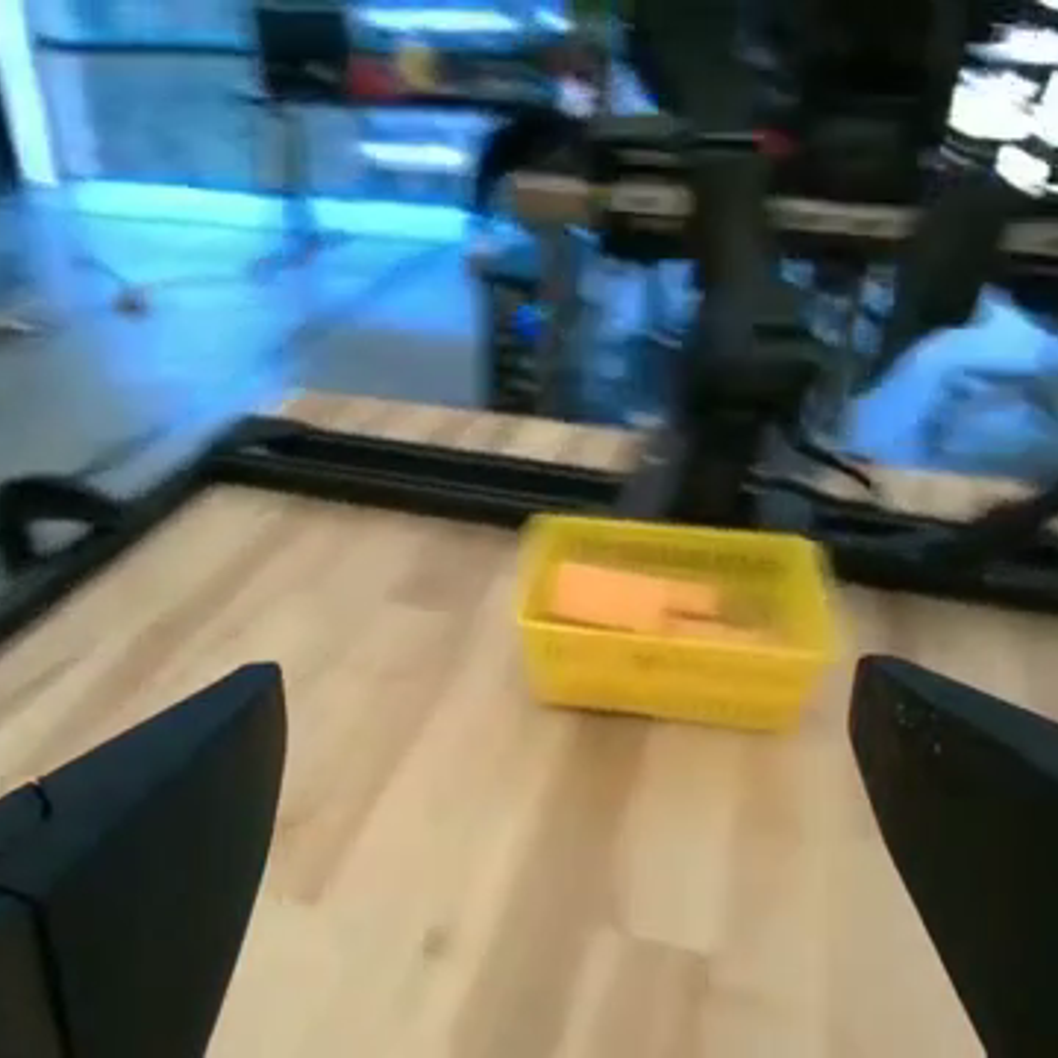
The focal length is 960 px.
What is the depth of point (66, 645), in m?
0.532
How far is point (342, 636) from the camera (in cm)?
54.1
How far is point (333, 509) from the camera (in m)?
0.673
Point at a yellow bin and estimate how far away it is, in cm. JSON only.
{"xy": [736, 686], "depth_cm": 45.4}
